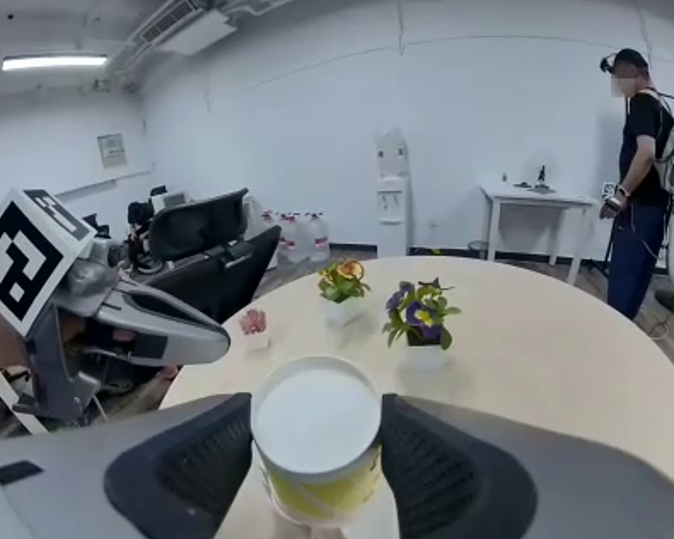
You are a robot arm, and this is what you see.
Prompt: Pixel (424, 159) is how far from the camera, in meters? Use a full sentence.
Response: The camera sees pixel (424, 159) at a depth of 2.338 meters.

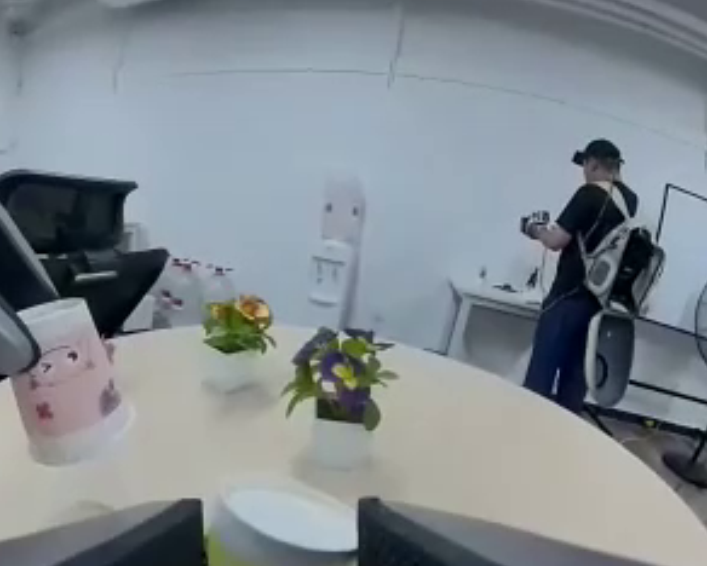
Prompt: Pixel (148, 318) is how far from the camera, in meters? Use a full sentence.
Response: The camera sees pixel (148, 318) at a depth of 2.545 meters.

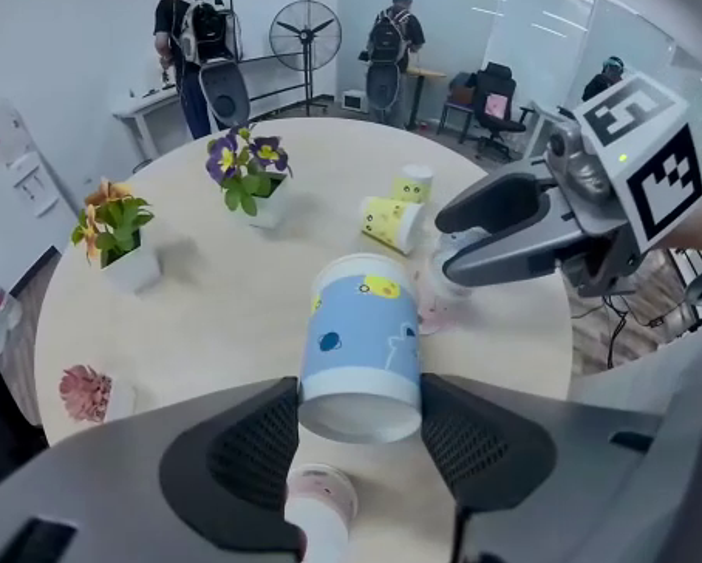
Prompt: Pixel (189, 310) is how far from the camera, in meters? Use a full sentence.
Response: The camera sees pixel (189, 310) at a depth of 0.267 meters.

